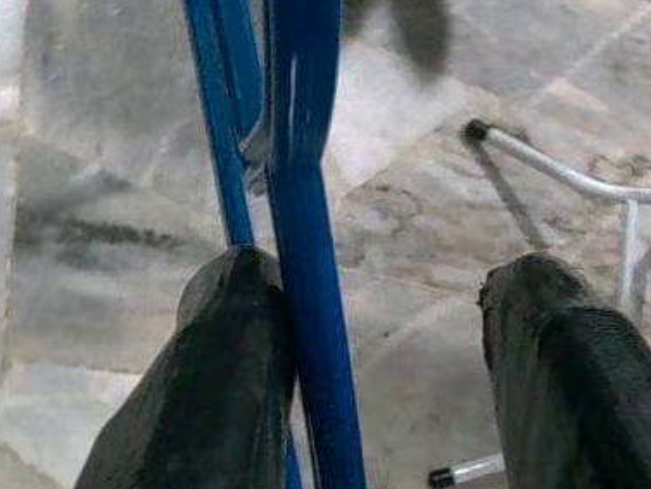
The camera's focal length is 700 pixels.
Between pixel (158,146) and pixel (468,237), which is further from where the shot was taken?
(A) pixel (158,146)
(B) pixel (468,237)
B
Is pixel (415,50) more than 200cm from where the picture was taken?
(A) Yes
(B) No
B
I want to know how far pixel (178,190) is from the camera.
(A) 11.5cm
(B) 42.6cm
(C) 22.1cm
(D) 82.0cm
D
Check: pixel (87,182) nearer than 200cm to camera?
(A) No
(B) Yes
B
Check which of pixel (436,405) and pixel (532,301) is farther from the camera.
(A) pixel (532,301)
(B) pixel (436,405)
B
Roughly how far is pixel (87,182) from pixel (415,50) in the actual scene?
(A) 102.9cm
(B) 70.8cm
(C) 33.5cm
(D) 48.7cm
D
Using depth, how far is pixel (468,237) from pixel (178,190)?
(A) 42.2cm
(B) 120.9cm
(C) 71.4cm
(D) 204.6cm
A
